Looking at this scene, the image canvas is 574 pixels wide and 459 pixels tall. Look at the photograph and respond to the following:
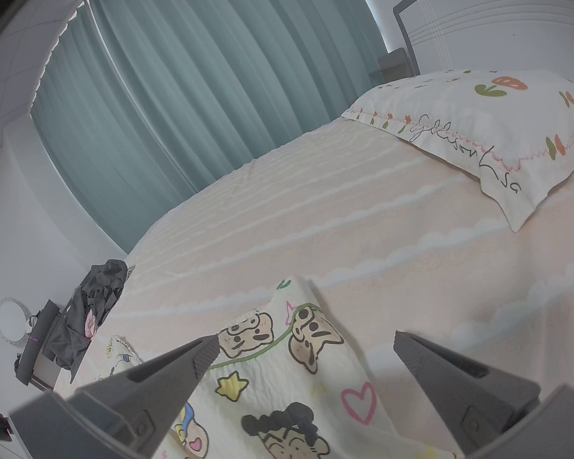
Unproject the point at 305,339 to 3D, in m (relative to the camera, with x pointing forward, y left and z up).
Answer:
(0.101, -0.011, -0.067)

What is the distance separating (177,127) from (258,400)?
1.583 meters

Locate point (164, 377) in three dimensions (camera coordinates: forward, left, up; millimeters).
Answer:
(46, 43, -49)

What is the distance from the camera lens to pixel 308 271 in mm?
175

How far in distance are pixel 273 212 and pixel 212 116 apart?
1.198 meters

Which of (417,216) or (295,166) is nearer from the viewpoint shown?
(417,216)

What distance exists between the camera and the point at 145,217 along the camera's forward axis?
65.08 inches

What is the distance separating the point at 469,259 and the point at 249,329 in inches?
7.02

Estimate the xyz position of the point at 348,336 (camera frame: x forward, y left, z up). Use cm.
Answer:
(10.8, -4.1, -7.2)

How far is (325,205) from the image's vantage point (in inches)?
10.01

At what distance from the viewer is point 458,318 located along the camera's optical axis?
0.076 meters

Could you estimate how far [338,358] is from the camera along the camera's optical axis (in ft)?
0.291

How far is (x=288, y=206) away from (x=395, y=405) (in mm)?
287

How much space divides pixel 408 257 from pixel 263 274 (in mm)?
150

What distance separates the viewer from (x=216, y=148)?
1.256 m

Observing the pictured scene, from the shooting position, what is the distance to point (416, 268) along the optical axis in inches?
4.64

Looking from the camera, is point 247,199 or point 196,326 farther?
point 247,199

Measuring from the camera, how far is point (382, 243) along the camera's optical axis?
15.5cm

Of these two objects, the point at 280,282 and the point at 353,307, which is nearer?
the point at 353,307

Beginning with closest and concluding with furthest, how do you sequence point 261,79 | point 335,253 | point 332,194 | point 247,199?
point 335,253 < point 332,194 < point 247,199 < point 261,79

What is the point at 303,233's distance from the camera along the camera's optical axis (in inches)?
9.05

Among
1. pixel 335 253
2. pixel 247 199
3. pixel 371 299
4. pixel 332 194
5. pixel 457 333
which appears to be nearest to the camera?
pixel 457 333

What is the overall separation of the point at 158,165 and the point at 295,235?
163.8 centimetres
